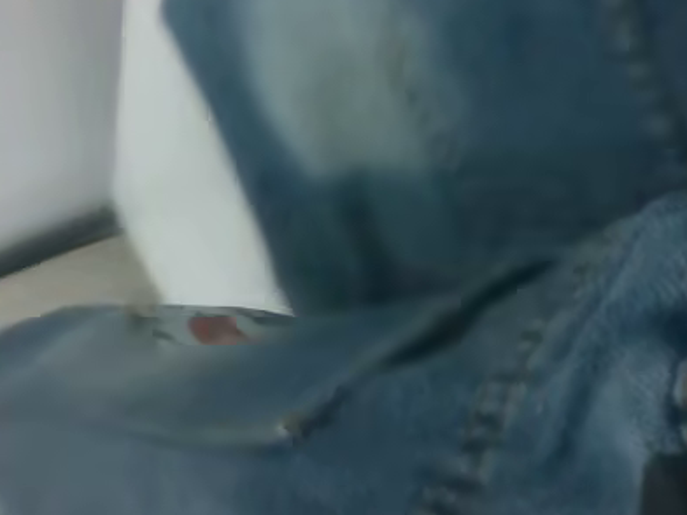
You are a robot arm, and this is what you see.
Measured from the camera, the spot at <190, 254> is 816 mm away.
The spot at <77, 289> has a depth from the camera of 1039 mm.
Along the camera's viewing axis, the spot at <633, 55> is 262 mm out.
Measured point to point, the spot at <81, 39> and the spot at <77, 289> are 389 mm apart.
The depth of the spot at <127, 275> is 1058 mm.
In camera coordinates, the spot at <81, 39> has a depth of 703 mm.
